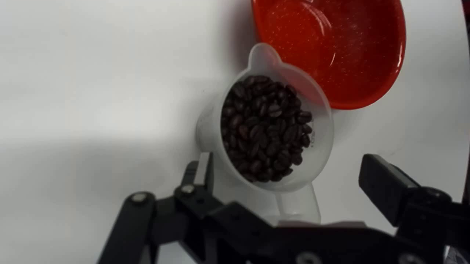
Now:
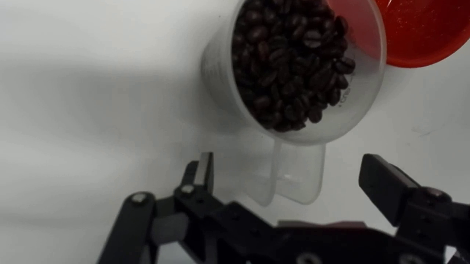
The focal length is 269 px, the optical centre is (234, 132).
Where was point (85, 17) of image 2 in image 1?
[100, 111]
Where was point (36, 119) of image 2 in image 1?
[66, 199]
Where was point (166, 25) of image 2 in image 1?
[163, 106]
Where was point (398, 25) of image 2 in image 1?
[343, 74]
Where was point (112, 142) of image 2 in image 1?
hidden
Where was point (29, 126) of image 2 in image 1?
[61, 206]
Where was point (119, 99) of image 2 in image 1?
[132, 171]
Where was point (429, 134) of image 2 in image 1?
[393, 154]
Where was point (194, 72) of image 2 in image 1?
[189, 138]
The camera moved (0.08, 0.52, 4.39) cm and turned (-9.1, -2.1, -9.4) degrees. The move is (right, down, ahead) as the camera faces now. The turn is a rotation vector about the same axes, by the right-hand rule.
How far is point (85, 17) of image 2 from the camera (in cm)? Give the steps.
Same point in image 1: (100, 111)
Lens distortion: small
With the camera's turn undone = (100, 111) rotated by (9.1, 2.1, 9.4) degrees = (117, 47)
Disparity in x = 117 - 85 = 32 px
Pixels from centre = 117 - 234 = -117 px
Depth = (focal length * move right - pixels from centre * move ahead) / disparity = (269 * 0.08 - (-117) * 4.39) / 32 = (21.52 - (-513.63)) / 32 = 535.15 / 32 = 16.7 cm
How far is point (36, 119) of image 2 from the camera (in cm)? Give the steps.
Same point in image 1: (66, 199)
Lens distortion: small
With the camera's turn undone = (66, 199) rotated by (9.1, 2.1, 9.4) degrees = (77, 128)
Disparity in x = 77 - 36 = 41 px
Pixels from centre = 77 - 234 = -157 px
Depth = (focal length * move right - pixels from centre * move ahead) / disparity = (269 * 0.08 - (-157) * 4.39) / 41 = (21.52 - (-689.23)) / 41 = 710.75 / 41 = 17.3 cm
